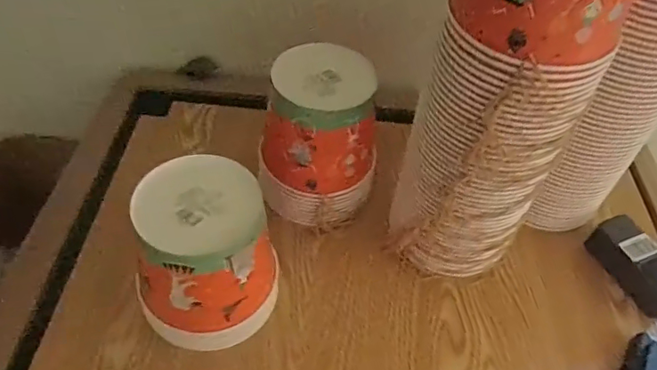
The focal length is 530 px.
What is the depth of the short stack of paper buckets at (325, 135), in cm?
70.6
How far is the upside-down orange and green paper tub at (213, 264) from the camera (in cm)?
58.4
